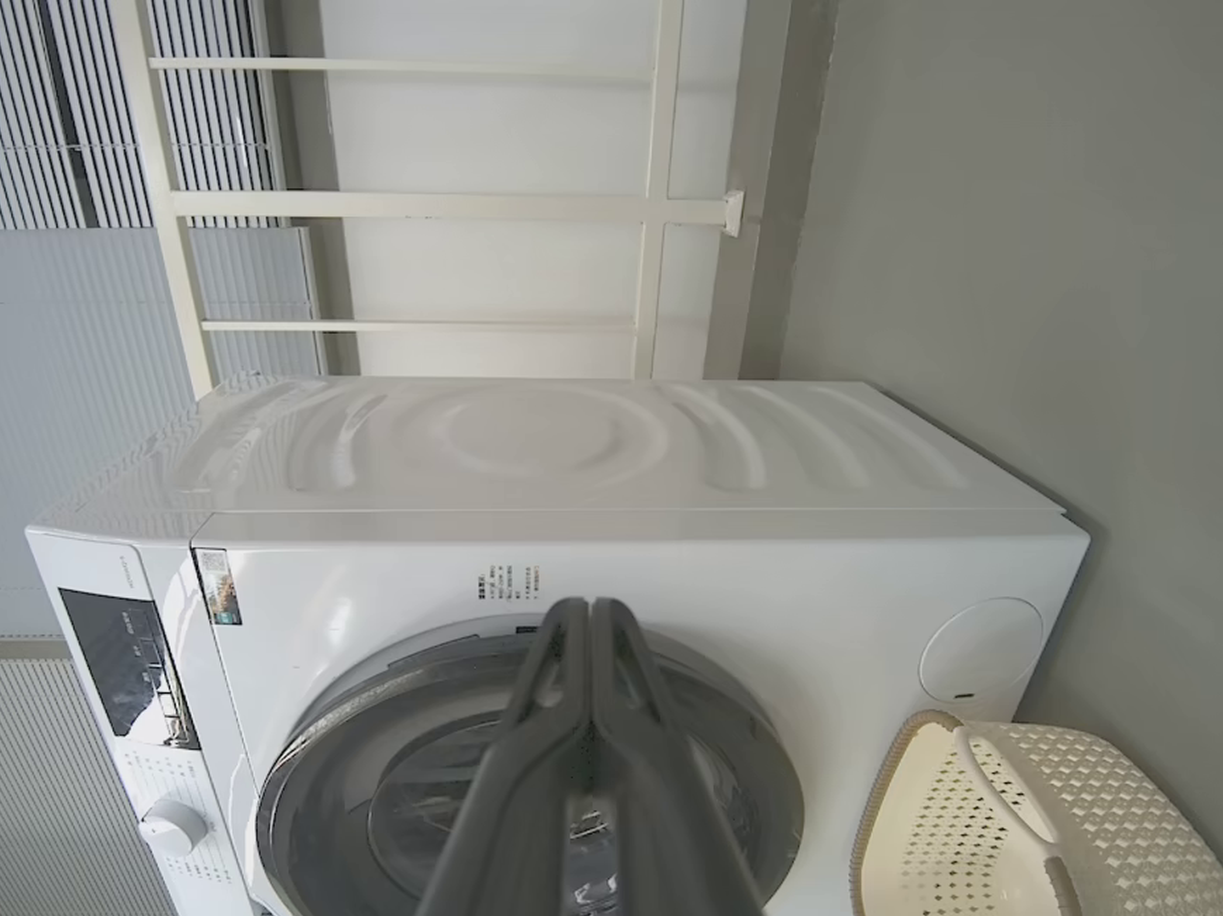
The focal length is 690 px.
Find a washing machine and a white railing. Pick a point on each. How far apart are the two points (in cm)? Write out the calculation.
Washing machine: at (310, 567), depth ~ 47.6 cm
White railing: at (655, 208), depth ~ 106.3 cm
Difference in the image plane ~ 58.8 cm
Depth difference = 106.3 - 47.6 = 58.7 cm
Distance = sqrt(difference in the image plane**2 + depth difference**2) = sqrt(58.8**2 + 58.7**2) = 83.1 cm
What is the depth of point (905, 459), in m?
0.587
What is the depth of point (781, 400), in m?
0.711
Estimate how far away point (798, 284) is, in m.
1.078
